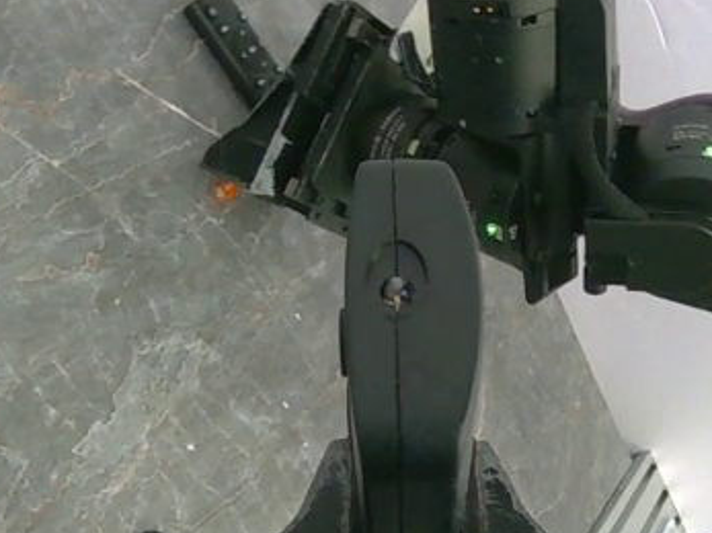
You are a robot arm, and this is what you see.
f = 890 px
The vector from the spot at (97, 347) to the black remote control @ (232, 46) has a length of 0.218m.
In terms of distance to the camera, between the spot at (292, 111) and the black remote control @ (232, 46) the larger belongs to the black remote control @ (232, 46).
For the spot at (530, 363) versus the spot at (202, 146), the deeper object is the spot at (530, 363).
A straight line from the spot at (202, 146) to the spot at (530, 363) would be 0.341m long.
Measured from the camera, the spot at (97, 347) is 0.401m away.
The spot at (696, 64) appears at a camera distance of 0.733m.
From the lens, the spot at (1, 247) is about 0.385m away.
